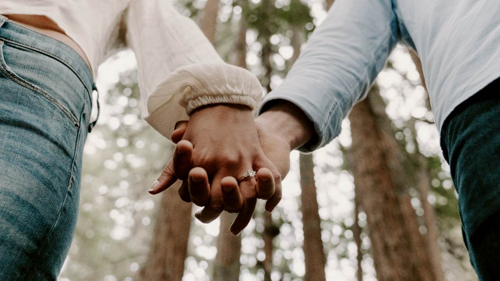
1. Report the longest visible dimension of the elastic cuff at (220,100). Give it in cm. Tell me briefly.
It's about 6.6 centimeters long.
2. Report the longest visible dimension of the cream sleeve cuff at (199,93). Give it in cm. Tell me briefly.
It's about 11.7 centimeters long.
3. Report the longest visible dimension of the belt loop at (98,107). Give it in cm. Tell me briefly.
It's about 5.2 centimeters long.
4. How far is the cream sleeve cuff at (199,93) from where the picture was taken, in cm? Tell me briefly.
About 56.7 centimeters.
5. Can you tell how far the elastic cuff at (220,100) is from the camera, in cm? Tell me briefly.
Approximately 56.7 centimeters.
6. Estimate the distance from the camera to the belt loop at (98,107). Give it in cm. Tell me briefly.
The depth is 63.8 centimeters.
